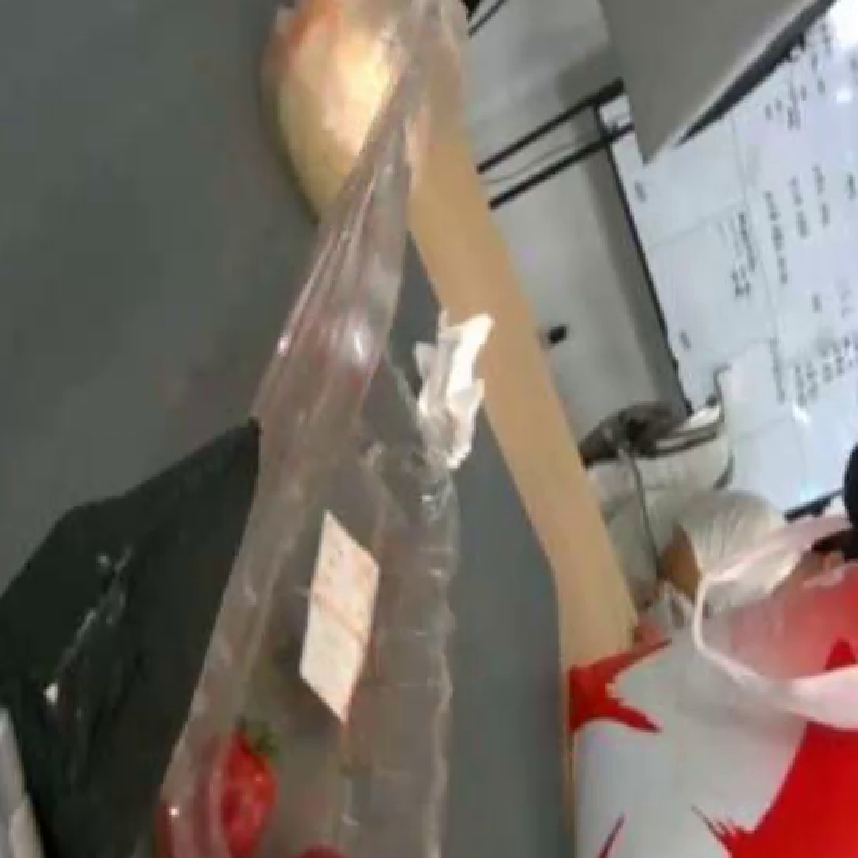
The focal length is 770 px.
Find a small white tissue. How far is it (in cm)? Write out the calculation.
Location: (452, 391)
Endpoints: (422, 386), (483, 394)
Span in pixels = √((483 - 422)² + (394 - 386)²) = 62 px
Real span ≈ 3.4 cm
Distance = focal length × real span / span in pixels = 770 × 3.4 / 62 = 42.2 cm
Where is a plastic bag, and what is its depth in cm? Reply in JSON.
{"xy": [357, 489], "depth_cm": 31.7}
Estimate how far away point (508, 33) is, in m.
2.993
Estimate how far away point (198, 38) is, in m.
0.304
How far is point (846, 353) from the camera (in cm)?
303.7
